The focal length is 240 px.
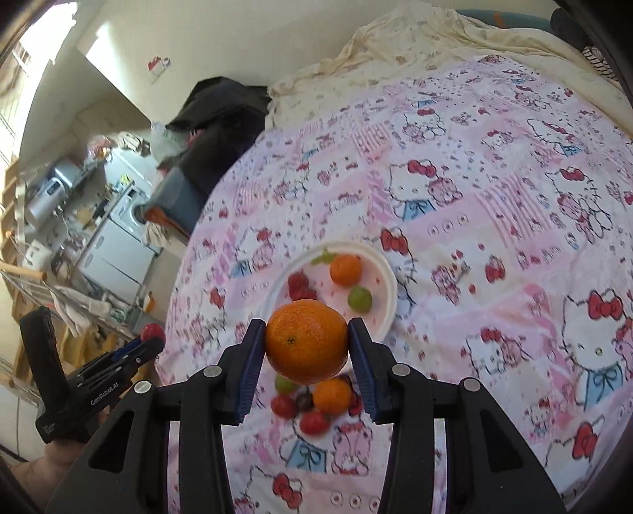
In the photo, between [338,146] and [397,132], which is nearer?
[397,132]

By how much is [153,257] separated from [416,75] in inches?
115.67

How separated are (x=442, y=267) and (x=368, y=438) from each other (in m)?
0.210

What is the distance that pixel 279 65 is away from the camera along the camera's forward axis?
1.162 meters

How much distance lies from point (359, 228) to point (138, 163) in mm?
3292

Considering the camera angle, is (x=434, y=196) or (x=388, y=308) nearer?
(x=388, y=308)

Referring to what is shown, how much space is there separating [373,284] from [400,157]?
0.249 m

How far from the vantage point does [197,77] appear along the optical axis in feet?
3.764

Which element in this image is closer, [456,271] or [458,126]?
[456,271]

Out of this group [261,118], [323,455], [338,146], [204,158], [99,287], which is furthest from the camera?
[99,287]

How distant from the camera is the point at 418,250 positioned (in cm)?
28.6

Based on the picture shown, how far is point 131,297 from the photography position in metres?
2.080

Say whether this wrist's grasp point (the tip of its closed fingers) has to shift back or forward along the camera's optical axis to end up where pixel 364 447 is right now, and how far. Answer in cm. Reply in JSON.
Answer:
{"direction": "forward", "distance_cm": 5.6}

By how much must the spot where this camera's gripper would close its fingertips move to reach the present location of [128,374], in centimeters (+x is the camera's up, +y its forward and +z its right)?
(-6.2, 2.6, -15.7)

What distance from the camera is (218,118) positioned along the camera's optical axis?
99.4cm

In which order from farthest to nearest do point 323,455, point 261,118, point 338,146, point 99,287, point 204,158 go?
1. point 99,287
2. point 261,118
3. point 204,158
4. point 338,146
5. point 323,455

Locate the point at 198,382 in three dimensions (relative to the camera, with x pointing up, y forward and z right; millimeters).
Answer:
(-39, 67, -35)

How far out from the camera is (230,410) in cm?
6.0

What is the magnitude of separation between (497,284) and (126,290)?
2.805 meters

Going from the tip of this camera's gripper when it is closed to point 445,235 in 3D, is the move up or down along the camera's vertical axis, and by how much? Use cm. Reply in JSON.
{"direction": "up", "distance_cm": 7.1}

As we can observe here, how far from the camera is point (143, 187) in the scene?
2498 millimetres

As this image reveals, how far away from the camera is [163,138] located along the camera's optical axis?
948 millimetres

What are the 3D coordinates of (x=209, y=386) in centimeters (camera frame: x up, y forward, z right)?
(-3.9, 6.6, -3.1)

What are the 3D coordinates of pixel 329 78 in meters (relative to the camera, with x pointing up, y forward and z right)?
(0.945, 0.985, 0.117)

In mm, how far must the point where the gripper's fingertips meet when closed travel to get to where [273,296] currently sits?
250

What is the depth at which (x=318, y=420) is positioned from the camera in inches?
8.44

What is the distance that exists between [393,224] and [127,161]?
3298 millimetres
